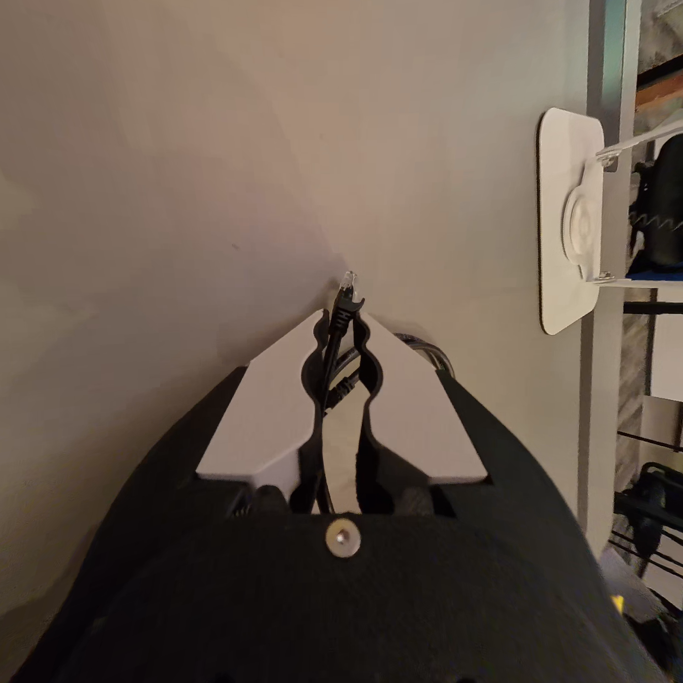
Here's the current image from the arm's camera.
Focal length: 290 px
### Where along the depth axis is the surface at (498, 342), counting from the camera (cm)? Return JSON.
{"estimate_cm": 27.4}

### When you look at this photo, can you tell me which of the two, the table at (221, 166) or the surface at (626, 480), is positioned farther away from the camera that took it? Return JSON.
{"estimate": "surface at (626, 480)"}

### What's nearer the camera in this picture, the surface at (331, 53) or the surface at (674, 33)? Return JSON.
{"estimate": "surface at (331, 53)"}

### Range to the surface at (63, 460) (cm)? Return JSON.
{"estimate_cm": 10.7}

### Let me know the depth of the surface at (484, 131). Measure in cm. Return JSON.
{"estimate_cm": 22.7}

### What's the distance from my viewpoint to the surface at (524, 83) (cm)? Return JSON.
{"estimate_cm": 25.0}

